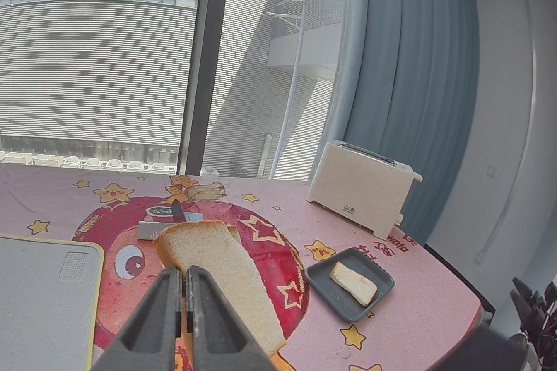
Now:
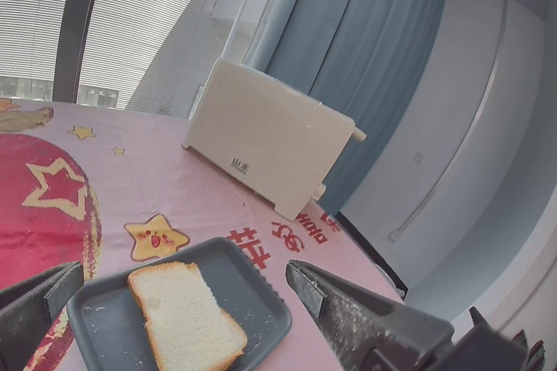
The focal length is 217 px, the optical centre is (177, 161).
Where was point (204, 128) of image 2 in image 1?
[321, 189]
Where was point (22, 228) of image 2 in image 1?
[261, 251]
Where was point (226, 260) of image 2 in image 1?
[355, 259]
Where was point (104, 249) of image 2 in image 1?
[302, 257]
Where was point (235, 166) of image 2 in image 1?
[345, 210]
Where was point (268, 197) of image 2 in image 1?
[368, 227]
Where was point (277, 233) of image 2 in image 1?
[377, 247]
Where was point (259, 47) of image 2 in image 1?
[337, 113]
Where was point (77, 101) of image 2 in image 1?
[201, 170]
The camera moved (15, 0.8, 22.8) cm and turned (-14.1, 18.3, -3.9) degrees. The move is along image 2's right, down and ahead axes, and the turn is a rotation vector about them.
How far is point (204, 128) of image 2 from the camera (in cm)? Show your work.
In image 1: (321, 189)
Lens distortion: too large to triangulate
Estimated depth ≈ 34.7 cm
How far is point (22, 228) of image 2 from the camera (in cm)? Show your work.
In image 1: (261, 251)
Lens distortion: too large to triangulate
Estimated depth ≈ 15.8 cm
